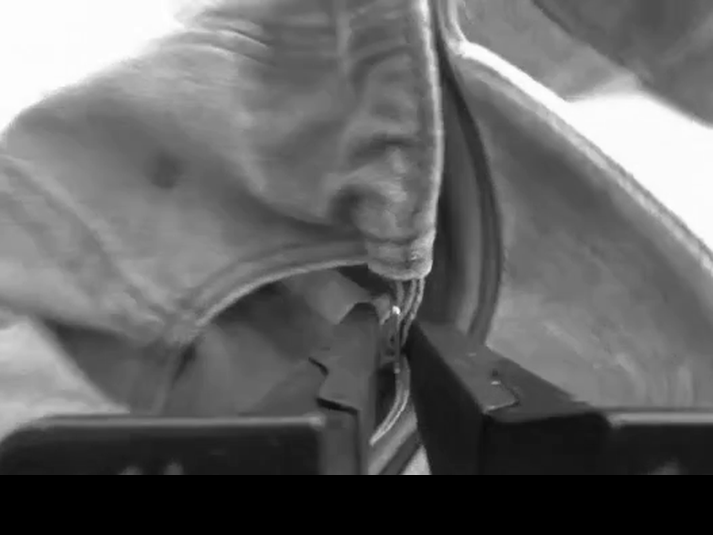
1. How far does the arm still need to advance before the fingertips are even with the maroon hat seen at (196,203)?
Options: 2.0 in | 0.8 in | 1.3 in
0.8 in
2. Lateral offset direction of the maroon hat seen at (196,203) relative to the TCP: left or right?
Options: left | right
left
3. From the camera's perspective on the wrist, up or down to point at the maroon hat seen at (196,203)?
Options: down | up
up
